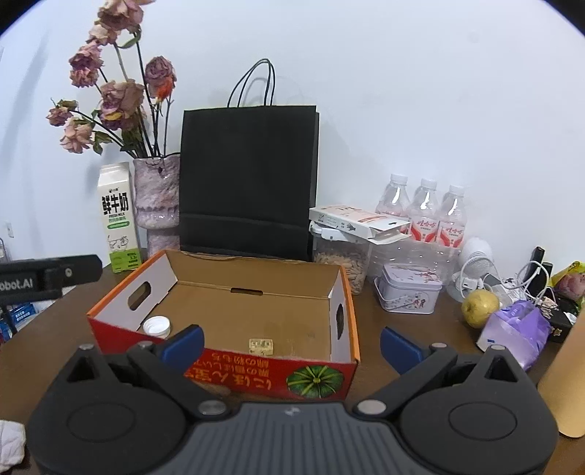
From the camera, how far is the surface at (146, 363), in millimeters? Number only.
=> 71
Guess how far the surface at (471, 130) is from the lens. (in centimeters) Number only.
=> 42.0
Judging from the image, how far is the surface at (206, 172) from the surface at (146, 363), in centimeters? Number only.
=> 44.5
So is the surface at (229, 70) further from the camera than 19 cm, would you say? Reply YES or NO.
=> YES
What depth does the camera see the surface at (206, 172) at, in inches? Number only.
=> 17.9
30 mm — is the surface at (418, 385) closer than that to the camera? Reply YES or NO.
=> NO
